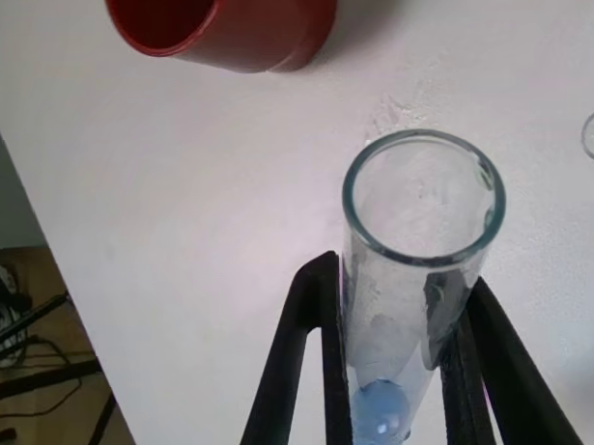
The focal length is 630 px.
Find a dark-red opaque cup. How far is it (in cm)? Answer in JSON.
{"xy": [229, 11], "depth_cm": 26.1}
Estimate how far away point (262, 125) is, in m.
0.367
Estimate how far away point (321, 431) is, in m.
0.369
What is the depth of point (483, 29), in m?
0.291
